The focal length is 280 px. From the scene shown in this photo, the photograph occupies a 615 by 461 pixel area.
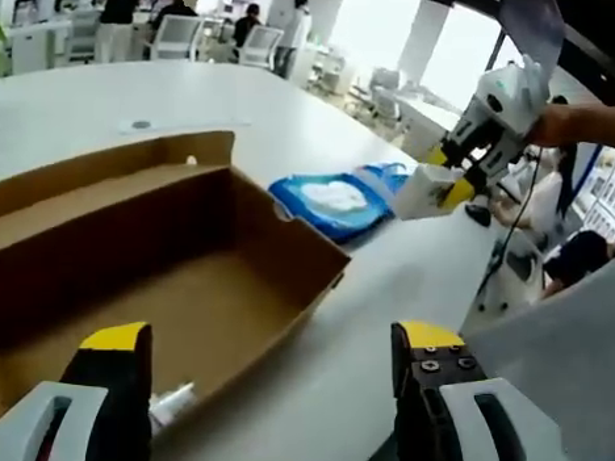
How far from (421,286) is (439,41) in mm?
4825

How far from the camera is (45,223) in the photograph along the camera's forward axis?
138 mm

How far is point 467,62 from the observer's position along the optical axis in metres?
3.292

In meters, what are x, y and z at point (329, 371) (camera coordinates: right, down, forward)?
(0.024, 0.134, 0.242)

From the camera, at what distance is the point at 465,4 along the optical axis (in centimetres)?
283.2

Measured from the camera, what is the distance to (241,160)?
0.451 meters

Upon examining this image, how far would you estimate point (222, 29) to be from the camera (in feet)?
9.440

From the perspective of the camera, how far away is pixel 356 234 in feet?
1.307

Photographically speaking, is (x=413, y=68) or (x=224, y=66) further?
(x=413, y=68)

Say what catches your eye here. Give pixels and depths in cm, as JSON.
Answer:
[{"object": "open brown shoe box", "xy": [133, 246], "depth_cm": 21.4}, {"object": "small white bottle", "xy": [172, 401], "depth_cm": 15.0}, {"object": "white pack", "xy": [422, 191], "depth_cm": 27.4}, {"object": "blue wipes pack", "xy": [337, 200], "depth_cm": 38.1}]

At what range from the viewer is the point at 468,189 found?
11.00 inches

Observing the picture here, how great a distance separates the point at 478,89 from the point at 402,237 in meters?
0.272

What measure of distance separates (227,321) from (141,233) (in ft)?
0.367

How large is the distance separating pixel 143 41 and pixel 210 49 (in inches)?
47.53

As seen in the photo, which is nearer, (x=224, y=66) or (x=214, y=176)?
(x=214, y=176)

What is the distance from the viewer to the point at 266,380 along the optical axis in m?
0.215

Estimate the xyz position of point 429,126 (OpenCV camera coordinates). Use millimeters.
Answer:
(1025, -820, 2024)
